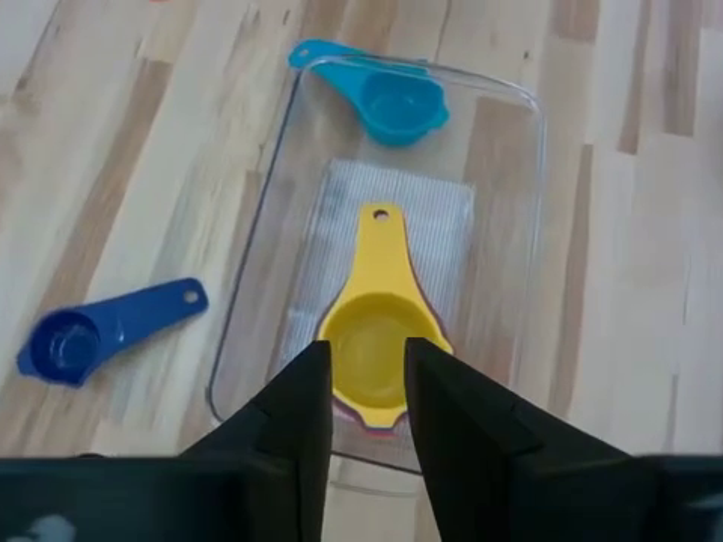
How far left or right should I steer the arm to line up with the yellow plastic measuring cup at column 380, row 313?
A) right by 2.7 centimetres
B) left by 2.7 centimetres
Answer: A
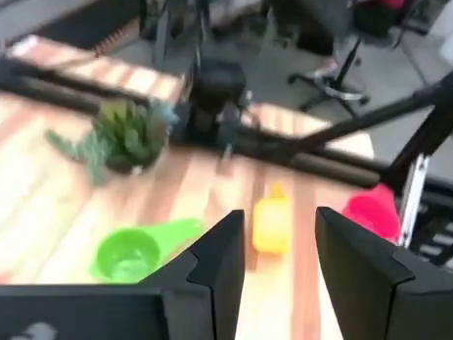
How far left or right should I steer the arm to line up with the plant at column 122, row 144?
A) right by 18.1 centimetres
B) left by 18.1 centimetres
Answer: B
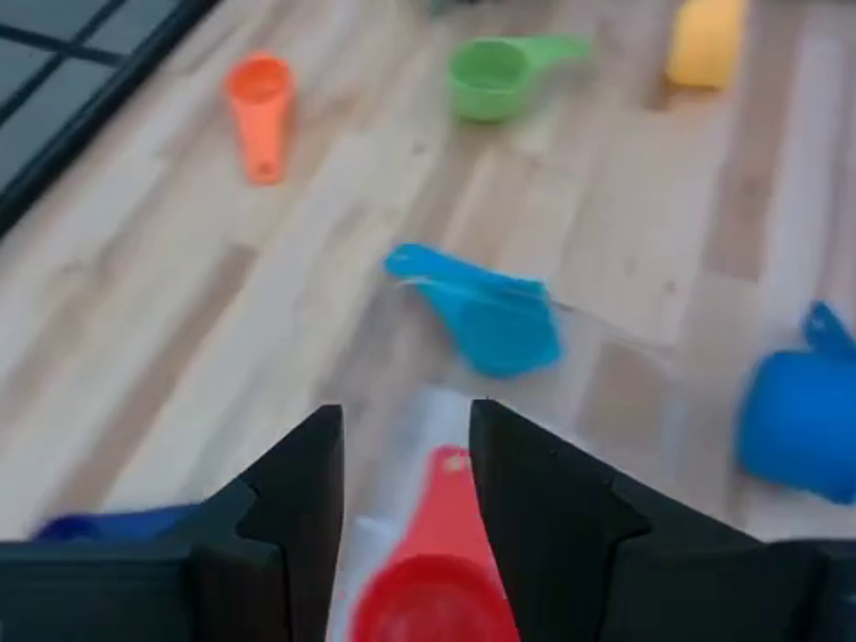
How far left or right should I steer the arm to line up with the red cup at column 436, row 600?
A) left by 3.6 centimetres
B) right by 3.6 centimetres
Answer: B
